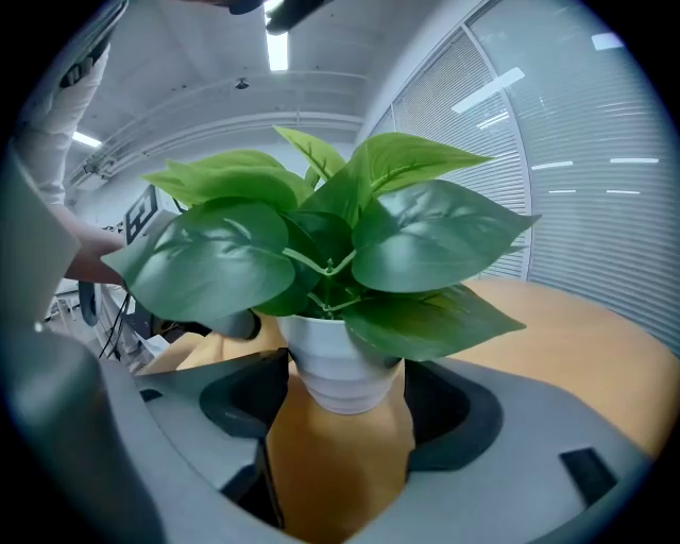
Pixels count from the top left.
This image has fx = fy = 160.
Q: Check which of point [278, 141] and point [277, 383] is farther from the camera.
A) point [277, 383]
B) point [278, 141]
A: B
Q: Depth estimate for point [327, 125], please.
A) 34.0 feet
B) 19.8 feet
C) 11.5 feet
D) 6.7 feet
A: D
Q: I want to know how far point [277, 154] is from the camera.
A) 16.0 feet
B) 7.3 feet
A: B
